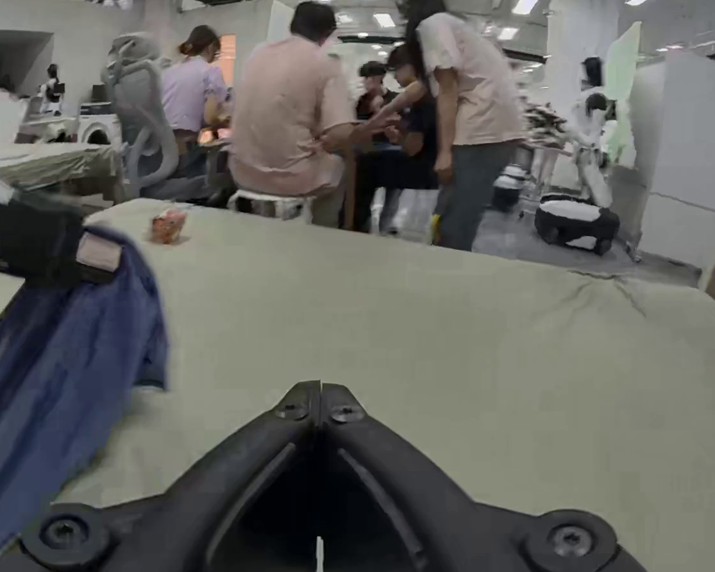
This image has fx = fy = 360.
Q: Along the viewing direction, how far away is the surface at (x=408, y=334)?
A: It's about 61.6 cm away.
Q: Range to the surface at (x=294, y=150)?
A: Roughly 135.8 cm from the viewpoint.
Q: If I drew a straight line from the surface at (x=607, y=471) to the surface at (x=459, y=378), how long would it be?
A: That's roughly 25.2 cm.
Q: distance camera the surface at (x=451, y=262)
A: Estimated at 91.4 cm.
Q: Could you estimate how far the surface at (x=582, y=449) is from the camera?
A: About 39.1 cm.
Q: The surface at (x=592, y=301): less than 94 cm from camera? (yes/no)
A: yes
